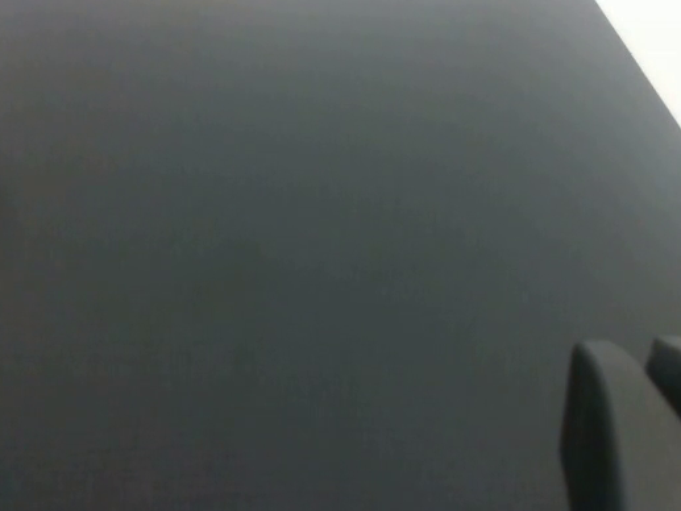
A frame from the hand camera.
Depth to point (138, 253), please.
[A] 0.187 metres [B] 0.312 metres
[B] 0.312 metres
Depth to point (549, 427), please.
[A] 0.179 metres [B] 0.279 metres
[B] 0.279 metres
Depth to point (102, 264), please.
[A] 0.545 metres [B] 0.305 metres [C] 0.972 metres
[B] 0.305 metres
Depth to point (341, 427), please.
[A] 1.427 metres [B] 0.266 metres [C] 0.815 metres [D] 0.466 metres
[B] 0.266 metres
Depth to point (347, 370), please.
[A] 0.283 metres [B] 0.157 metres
[A] 0.283 metres
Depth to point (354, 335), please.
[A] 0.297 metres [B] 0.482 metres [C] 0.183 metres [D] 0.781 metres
[A] 0.297 metres
